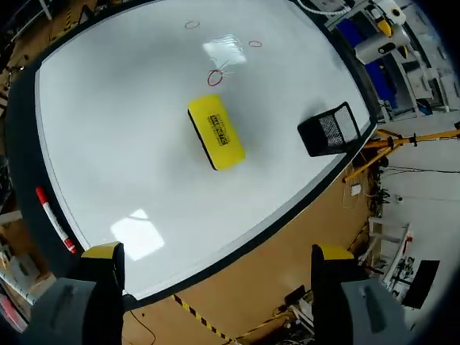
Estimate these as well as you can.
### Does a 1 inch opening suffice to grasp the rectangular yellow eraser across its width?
No

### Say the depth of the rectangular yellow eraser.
9.1 inches

